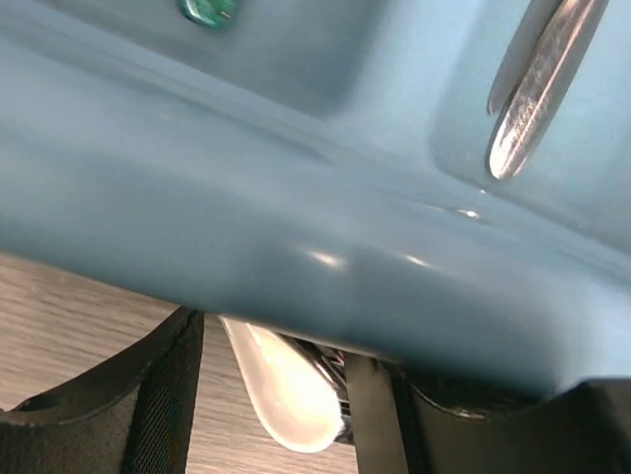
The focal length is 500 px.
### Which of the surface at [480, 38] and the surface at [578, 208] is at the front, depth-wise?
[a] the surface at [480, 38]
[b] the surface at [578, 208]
[a] the surface at [480, 38]

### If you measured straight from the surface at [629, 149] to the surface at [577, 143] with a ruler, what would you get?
0.9 inches

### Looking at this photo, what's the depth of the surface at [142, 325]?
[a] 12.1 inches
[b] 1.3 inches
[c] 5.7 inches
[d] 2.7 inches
[c] 5.7 inches

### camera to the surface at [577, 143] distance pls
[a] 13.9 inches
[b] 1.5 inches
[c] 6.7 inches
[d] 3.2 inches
[c] 6.7 inches

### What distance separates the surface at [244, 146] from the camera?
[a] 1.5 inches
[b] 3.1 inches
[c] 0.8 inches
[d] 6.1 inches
[b] 3.1 inches

